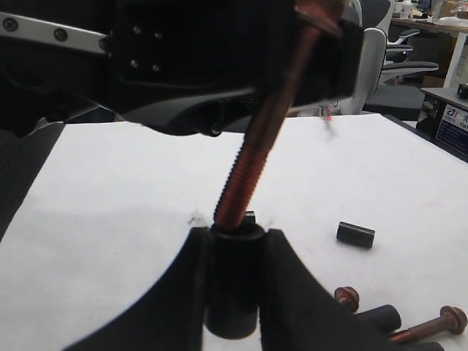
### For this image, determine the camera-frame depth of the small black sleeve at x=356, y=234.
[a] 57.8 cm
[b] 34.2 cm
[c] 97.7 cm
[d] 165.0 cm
[b] 34.2 cm

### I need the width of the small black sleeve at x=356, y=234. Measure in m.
0.019 m

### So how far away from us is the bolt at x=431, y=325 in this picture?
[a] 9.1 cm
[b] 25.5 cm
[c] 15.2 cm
[b] 25.5 cm

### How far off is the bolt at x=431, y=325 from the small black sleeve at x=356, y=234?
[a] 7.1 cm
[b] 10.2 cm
[b] 10.2 cm

